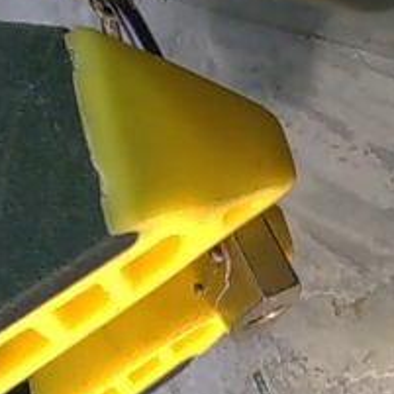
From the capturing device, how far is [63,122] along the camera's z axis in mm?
116

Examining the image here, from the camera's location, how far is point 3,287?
0.105 m

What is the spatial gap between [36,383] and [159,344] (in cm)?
2.4

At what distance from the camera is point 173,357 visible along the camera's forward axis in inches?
6.33

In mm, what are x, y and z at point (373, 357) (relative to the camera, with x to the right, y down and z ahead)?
(37, 34, 155)

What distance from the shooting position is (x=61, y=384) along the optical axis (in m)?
0.150

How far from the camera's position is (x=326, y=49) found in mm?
191

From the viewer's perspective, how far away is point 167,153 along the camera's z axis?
0.117m

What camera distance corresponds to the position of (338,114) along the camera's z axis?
182 millimetres

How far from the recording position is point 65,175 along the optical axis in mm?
112

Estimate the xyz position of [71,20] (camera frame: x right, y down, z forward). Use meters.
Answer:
(-0.058, -0.084, 0.397)

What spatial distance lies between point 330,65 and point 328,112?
1.2 cm

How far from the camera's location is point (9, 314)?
0.106 metres

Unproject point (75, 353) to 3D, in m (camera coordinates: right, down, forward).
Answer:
(-0.023, 0.031, 0.151)

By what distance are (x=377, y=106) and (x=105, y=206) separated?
0.269 feet

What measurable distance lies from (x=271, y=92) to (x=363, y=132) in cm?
4.6
